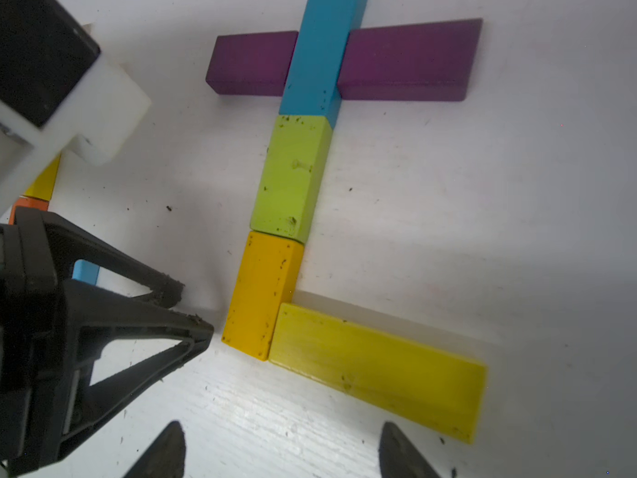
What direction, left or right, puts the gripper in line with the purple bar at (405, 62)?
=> right
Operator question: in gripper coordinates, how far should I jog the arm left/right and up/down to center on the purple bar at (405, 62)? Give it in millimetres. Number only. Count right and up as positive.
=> [+60, +102]
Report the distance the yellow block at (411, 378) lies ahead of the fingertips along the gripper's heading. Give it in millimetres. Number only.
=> 32
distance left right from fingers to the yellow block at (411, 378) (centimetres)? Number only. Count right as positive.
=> +5.6
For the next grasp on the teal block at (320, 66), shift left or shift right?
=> right
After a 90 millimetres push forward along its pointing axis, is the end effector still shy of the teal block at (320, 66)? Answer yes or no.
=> Yes.
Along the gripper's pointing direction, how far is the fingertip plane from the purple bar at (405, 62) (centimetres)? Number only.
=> 10.6
